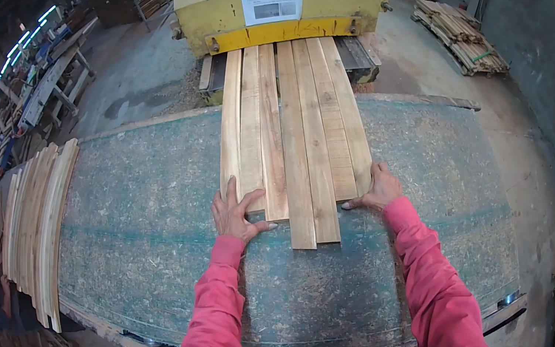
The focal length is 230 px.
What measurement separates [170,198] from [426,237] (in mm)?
611

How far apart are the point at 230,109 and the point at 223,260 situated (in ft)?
1.403

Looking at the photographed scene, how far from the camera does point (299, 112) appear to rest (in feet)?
2.005

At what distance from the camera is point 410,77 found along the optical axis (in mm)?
1732

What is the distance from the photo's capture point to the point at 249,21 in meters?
0.681

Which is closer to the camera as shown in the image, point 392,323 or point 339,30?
point 392,323

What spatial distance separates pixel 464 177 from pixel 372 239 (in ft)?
1.211

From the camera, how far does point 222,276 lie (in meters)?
0.378

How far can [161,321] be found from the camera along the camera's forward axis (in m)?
0.430

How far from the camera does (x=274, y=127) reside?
1.973ft

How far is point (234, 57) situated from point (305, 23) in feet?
0.974

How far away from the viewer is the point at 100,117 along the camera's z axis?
6.993 ft

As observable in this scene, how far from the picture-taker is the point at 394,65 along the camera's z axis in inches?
71.51

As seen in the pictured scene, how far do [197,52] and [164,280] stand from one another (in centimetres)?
78.9

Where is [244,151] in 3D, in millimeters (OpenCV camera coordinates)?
(-86, -56, 580)

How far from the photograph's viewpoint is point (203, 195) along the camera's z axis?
1.865 feet

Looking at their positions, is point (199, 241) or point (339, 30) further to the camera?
point (339, 30)

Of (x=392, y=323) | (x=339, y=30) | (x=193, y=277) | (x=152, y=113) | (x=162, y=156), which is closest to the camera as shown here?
(x=392, y=323)

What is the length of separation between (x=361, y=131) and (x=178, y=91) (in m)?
1.916

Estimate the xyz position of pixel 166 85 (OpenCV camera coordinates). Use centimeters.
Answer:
(-116.9, -91.3, 204.5)

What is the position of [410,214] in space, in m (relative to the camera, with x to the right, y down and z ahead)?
(0.258, 0.081, 0.384)

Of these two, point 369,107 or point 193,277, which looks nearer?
point 193,277

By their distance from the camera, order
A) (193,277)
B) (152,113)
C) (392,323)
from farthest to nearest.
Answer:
(152,113), (193,277), (392,323)
